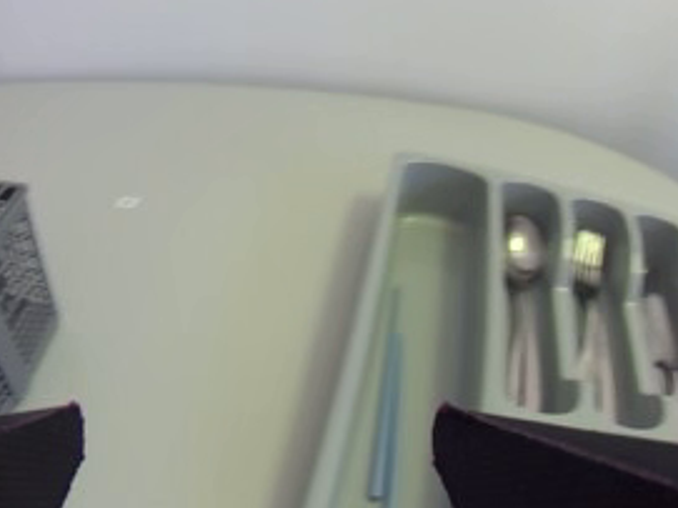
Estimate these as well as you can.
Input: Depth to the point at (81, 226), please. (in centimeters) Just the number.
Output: 46.3
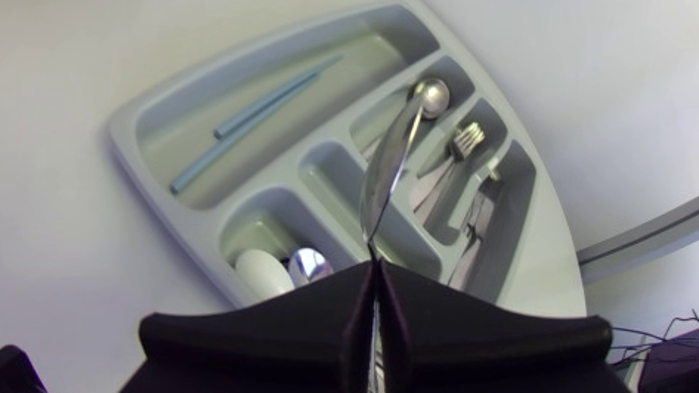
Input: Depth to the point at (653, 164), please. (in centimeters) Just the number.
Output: 51.7
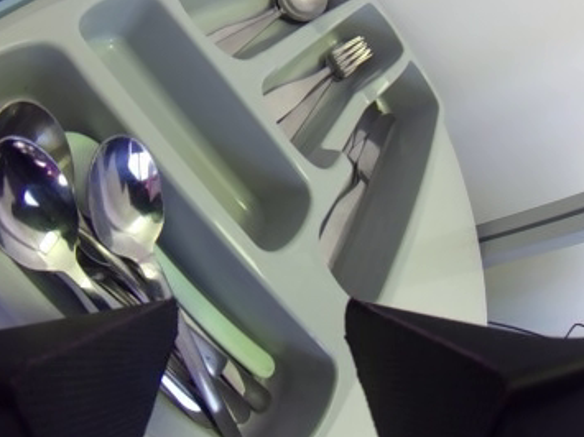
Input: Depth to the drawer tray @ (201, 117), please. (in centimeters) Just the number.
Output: 16.0
